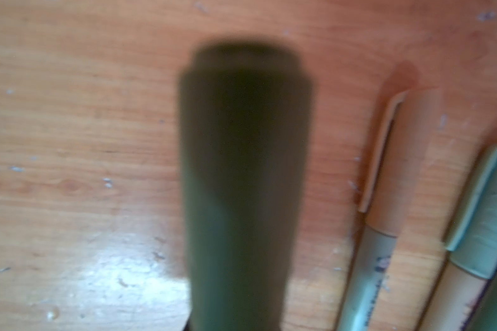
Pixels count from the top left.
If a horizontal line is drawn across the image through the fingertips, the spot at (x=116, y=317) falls below it.
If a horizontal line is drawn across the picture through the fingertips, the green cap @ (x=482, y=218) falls above it.
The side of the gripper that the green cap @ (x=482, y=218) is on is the right.
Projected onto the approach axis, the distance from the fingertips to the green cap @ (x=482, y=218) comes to 7 millimetres.
